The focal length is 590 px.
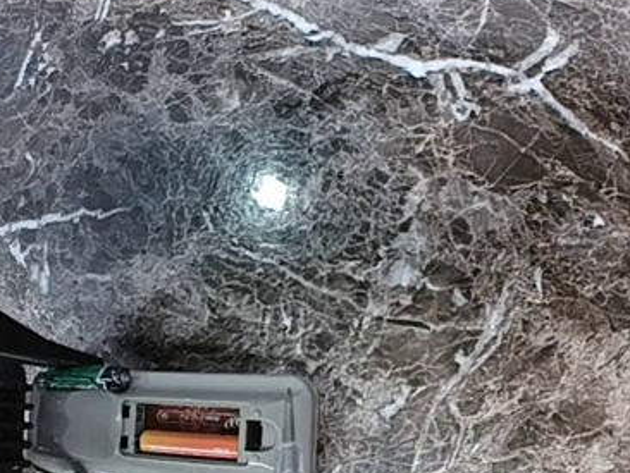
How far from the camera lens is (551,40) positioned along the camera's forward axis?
0.698ft

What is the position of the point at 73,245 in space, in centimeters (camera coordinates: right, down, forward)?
(-12.6, 0.3, 29.2)

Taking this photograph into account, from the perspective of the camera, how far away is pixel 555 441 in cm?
19.6

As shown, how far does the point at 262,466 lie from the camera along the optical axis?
0.21 m

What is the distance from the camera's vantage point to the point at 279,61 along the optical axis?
0.26 meters

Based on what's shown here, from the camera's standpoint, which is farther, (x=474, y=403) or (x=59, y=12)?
(x=59, y=12)

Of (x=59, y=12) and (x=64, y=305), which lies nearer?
(x=64, y=305)

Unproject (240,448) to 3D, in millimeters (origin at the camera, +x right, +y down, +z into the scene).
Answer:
(-29, 81, 216)

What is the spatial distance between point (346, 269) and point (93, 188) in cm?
14.4

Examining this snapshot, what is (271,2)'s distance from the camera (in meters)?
0.26

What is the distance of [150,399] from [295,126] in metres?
0.13

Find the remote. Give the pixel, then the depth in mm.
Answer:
(185, 439), 220 mm

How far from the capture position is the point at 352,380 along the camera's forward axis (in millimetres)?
228

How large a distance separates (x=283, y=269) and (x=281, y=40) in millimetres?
103

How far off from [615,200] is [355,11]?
0.436ft

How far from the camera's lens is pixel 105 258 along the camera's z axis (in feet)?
0.93

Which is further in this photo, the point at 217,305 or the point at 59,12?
the point at 59,12

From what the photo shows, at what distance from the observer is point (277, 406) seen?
218 millimetres
